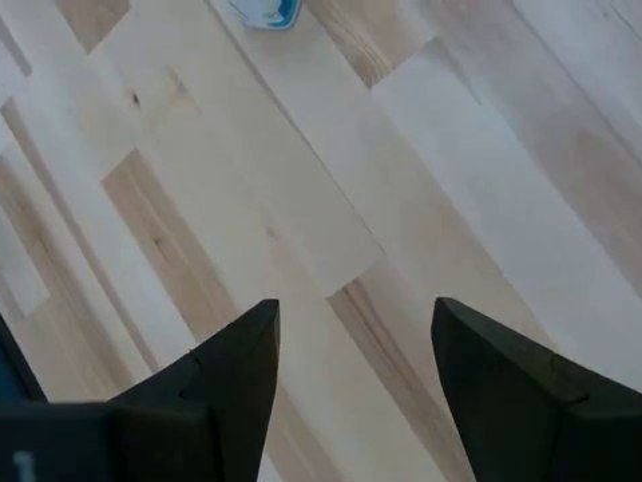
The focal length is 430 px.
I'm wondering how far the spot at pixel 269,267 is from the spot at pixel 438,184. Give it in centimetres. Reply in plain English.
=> The estimated distance from the spot at pixel 269,267 to the spot at pixel 438,184 is 10.8 cm.
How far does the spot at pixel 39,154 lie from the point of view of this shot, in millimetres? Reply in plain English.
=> The depth of the spot at pixel 39,154 is 314 mm.
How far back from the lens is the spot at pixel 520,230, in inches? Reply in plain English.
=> In this image, the depth of the spot at pixel 520,230 is roughly 8.6 in.
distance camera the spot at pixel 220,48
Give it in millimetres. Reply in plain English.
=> The spot at pixel 220,48 lies at roughly 265 mm from the camera.
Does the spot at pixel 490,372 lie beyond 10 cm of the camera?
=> No.
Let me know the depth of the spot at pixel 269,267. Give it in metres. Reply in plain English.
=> The spot at pixel 269,267 is at a depth of 0.262 m.
